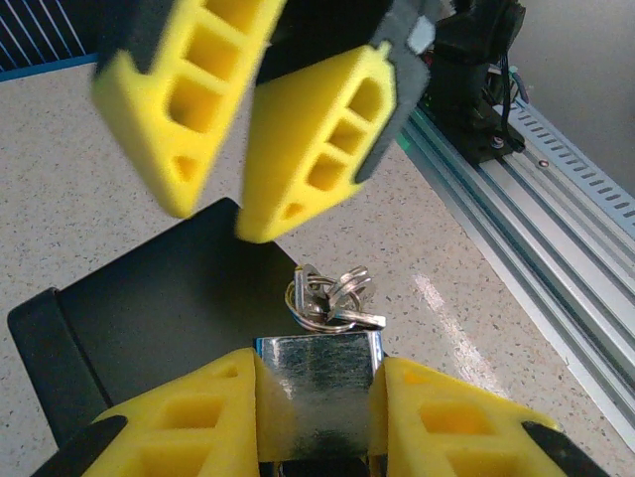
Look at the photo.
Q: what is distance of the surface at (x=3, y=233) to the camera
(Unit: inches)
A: It's roughly 14.4 in from the lens.
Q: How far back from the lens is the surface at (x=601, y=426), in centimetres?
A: The depth is 26.1 cm.
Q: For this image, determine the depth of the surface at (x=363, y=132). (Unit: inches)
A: Approximately 4.4 in.
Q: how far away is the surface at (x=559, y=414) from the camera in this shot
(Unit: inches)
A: The surface at (x=559, y=414) sits about 10.5 in away.
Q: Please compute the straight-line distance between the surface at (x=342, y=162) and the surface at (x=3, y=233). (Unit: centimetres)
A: Roughly 39.9 cm in a straight line.
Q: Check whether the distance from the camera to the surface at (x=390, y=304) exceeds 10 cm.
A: yes
